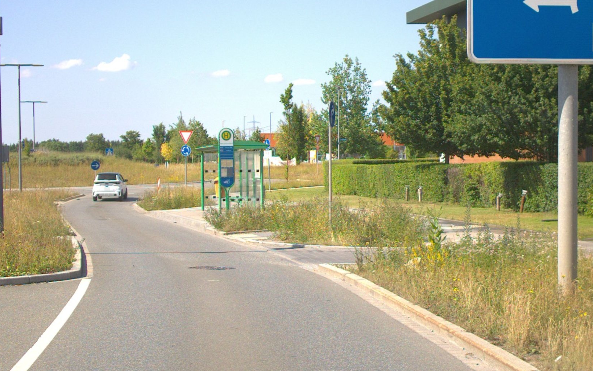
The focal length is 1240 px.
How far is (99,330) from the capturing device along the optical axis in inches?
480

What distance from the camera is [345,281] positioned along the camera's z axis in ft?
58.8

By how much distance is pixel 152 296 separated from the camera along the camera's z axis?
15.5 metres

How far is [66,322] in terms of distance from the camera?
12735mm

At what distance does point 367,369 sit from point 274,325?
2998mm

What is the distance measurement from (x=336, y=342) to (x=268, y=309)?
2.59m

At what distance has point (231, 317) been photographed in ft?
43.9

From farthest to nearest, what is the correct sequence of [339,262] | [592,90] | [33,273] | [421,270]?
[592,90] → [339,262] → [33,273] → [421,270]

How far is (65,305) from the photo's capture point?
47.1 ft

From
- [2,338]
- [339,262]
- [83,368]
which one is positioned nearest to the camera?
[83,368]

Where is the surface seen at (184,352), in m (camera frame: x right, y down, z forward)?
(-0.98, 1.44, 10.82)

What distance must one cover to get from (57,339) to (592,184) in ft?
77.1

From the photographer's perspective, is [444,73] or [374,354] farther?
[444,73]

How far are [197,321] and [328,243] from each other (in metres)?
13.7

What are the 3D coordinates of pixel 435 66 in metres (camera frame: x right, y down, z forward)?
(4.98, -4.23, 44.35)

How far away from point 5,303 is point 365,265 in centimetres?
704

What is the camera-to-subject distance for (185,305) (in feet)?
47.9

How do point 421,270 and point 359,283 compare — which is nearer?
point 421,270

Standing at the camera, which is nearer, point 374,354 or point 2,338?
point 374,354

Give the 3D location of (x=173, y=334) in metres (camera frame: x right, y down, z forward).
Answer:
(-1.18, 1.42, 11.92)

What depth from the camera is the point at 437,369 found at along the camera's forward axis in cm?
990

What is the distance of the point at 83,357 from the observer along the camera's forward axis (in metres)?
10.3

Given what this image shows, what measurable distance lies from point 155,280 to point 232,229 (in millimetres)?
14915
